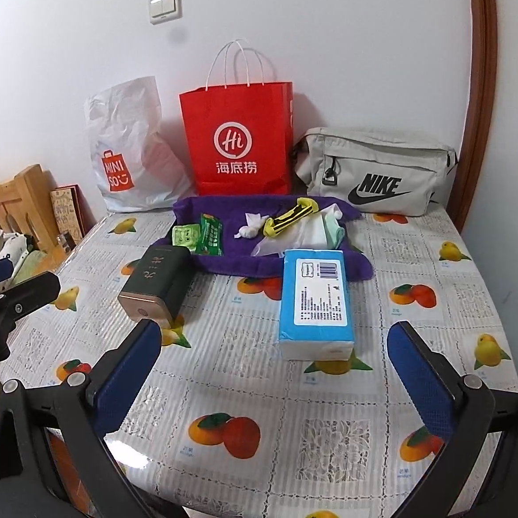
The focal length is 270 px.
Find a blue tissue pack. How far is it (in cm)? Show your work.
Location: (315, 302)
Edges: (280, 304), (350, 306)
Span in the image = sqrt((350 - 280)**2 + (306 - 304)**2) = 70 px
Actual span ~ 8.8 cm
Depth = focal length * actual span / span in the image = 270 * 8.8 / 70 = 33.9 cm
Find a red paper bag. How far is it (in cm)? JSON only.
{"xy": [238, 138], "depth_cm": 54.9}
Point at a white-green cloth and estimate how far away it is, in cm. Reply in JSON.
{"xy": [313, 231], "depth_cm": 45.9}
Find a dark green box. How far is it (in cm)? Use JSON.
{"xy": [156, 282], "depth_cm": 36.3}
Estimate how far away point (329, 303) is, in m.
0.330
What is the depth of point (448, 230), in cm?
53.7
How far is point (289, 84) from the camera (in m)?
0.529
